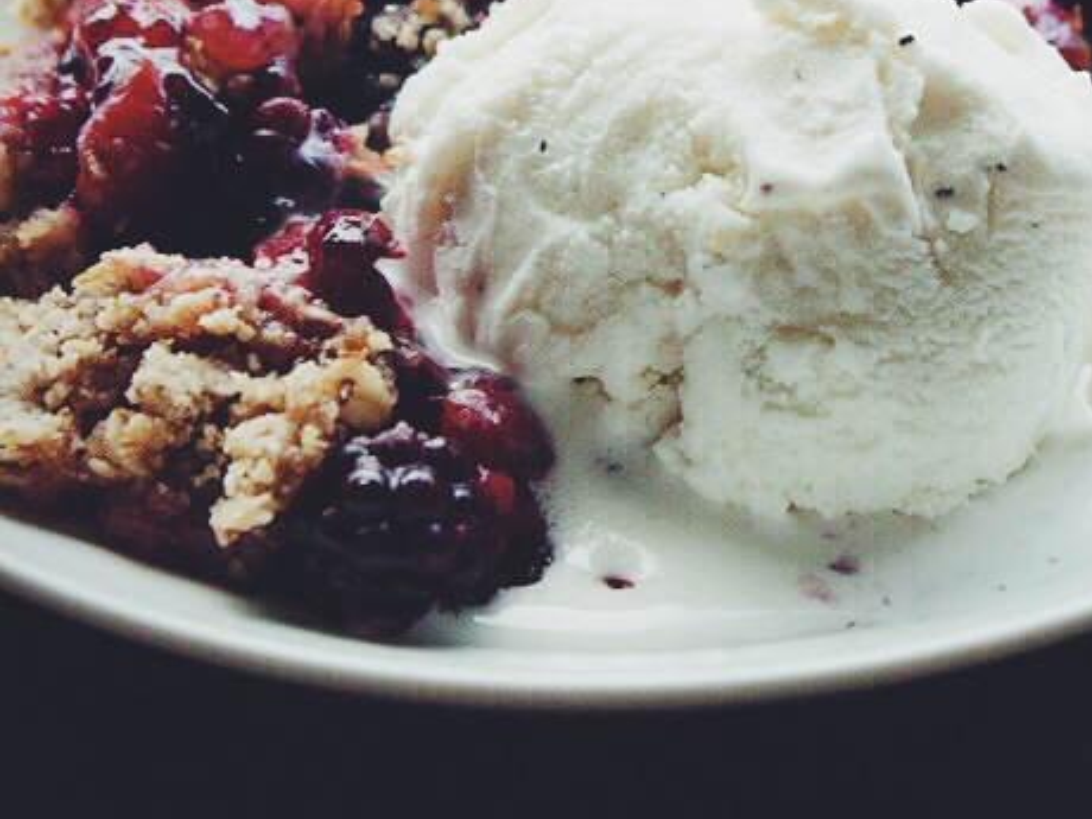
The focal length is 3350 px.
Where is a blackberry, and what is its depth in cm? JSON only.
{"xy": [411, 532], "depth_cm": 26.0}
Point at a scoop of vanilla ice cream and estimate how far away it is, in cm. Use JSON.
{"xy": [765, 219], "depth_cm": 27.7}
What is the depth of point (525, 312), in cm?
28.4
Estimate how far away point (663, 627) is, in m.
0.265
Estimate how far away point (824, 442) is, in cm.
27.6
